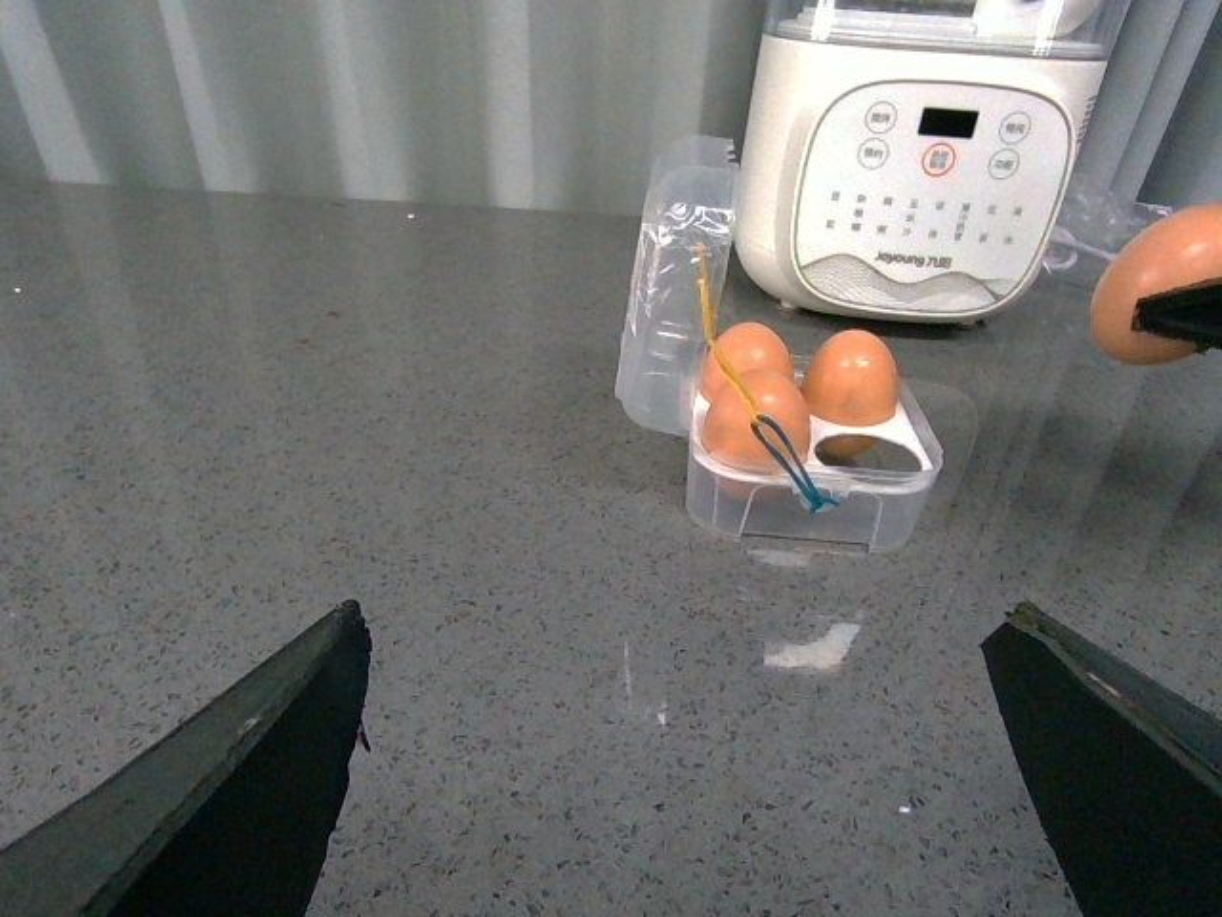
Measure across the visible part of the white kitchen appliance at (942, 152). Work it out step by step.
True span ≈ 19.3 cm
Edge pixels: (747, 132), (1070, 166)
Apparent span = √((1070 - 747)² + (166 - 132)²) = 325 px
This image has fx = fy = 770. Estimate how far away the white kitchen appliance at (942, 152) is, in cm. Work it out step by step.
Distance = focal length × true span / apparent span = 770 × 19.3 / 325 = 45.7 cm
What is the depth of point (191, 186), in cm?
74.8
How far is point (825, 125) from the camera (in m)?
0.436
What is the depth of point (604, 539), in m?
0.309
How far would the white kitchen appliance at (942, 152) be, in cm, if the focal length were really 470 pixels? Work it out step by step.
Distance = focal length × true span / apparent span = 470 × 19.3 / 325 = 27.9 cm
